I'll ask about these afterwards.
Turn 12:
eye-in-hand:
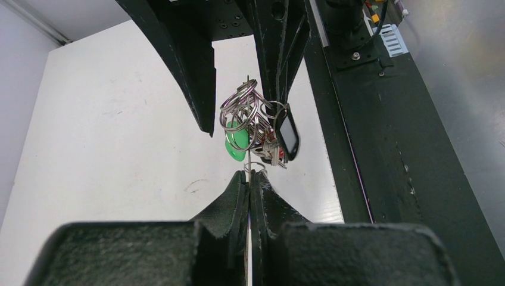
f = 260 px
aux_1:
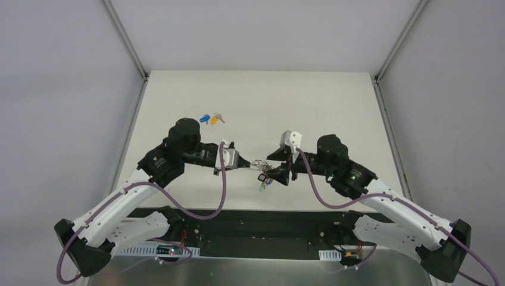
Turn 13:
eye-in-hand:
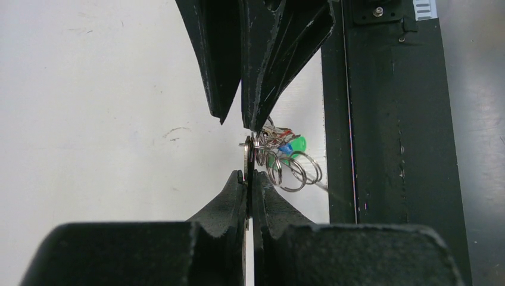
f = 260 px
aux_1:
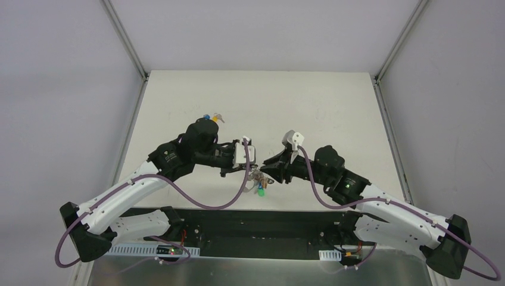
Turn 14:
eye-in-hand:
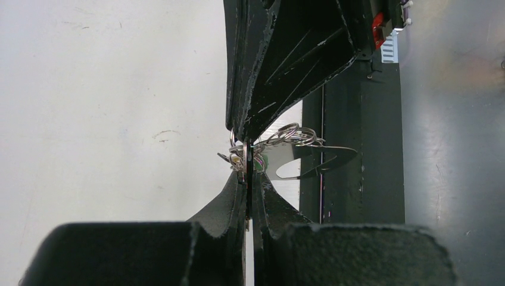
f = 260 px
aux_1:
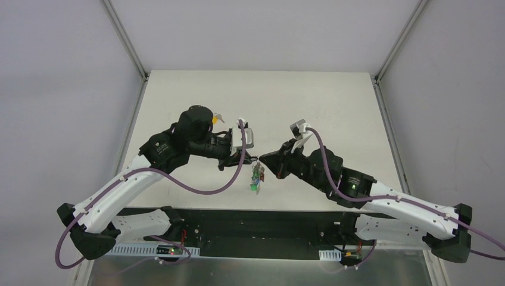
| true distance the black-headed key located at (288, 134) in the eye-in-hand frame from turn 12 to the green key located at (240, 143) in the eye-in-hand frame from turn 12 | 0.03 m |
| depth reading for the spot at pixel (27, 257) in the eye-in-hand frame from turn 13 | 0.42 m |
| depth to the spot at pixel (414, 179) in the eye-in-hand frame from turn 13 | 0.34 m |
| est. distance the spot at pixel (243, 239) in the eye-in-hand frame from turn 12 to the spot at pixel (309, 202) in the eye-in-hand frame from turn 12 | 0.32 m |
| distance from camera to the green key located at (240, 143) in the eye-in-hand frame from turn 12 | 0.17 m |
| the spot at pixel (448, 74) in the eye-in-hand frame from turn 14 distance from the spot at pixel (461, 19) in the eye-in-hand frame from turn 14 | 0.11 m |
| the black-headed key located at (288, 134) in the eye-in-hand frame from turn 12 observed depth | 0.17 m |
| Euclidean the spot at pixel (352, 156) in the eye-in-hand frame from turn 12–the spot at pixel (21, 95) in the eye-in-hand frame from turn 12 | 0.78 m |
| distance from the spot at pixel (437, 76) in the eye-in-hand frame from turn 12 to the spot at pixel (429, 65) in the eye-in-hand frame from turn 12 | 0.02 m |
